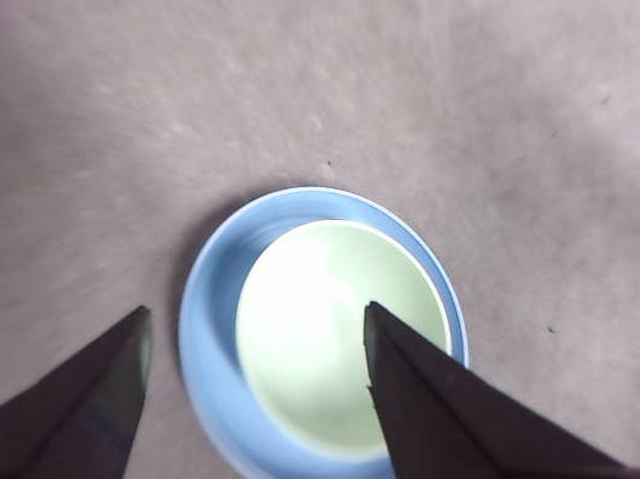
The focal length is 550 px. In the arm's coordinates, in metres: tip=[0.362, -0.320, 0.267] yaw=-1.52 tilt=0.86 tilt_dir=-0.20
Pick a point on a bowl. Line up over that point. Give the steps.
Bowl: pixel (257, 437)
Going straight down, the gripper lands at: (154, 413)
Gap right in the image ≈ 0.062 m
Gap up in the image ≈ -0.012 m
Image right, in the arm's axes = (cos(yaw), sin(yaw)) = (cos(-1.52), sin(-1.52)) = (0.051, -0.999)
Image up, in the arm's axes = (-sin(yaw), cos(yaw)) = (0.999, 0.051)
Move = gap right × image right + gap up × image up = 0.062 × (0.051, -0.999) + (-0.012) × (0.999, 0.051) = (-0.009, -0.063) m
New position = tip + move = (0.362, -0.320) + (-0.009, -0.063) = (0.353, -0.383) m
Length of the move = √((-0.009)² + (-0.063)²) = 0.064 m
Lined up before moving (within 0.02 m)? 0.064 ≥ 0.02, so no
